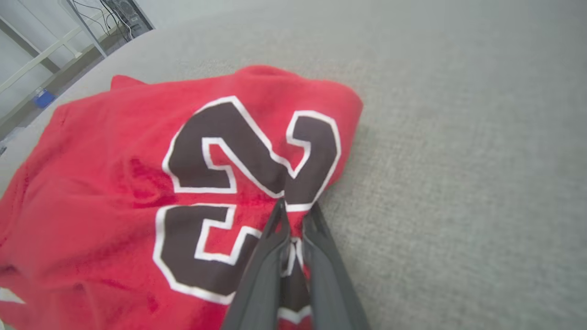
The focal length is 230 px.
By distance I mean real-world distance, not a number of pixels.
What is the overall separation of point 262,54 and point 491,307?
232 millimetres

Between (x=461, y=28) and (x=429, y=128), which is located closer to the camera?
(x=429, y=128)

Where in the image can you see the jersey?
[137,192]

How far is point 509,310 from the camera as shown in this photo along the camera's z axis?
6.6cm

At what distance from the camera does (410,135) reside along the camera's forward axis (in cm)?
10.8

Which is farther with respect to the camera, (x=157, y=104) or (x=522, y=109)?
(x=157, y=104)

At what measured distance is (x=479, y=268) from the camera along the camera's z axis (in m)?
0.073

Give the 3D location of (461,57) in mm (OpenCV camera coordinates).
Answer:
(98, -73, 128)

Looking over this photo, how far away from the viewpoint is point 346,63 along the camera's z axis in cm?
15.9

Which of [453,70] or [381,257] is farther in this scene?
[453,70]

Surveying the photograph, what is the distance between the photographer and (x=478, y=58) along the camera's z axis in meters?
0.124

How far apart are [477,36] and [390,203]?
0.132m

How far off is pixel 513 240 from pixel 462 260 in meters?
0.018

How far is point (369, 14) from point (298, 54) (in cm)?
7.6

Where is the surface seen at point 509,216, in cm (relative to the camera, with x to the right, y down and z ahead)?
(7.7, 1.2, 7.8)

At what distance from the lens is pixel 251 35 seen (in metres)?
0.252

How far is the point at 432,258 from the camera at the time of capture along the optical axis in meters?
0.079

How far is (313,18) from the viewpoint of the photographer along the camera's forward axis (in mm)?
229
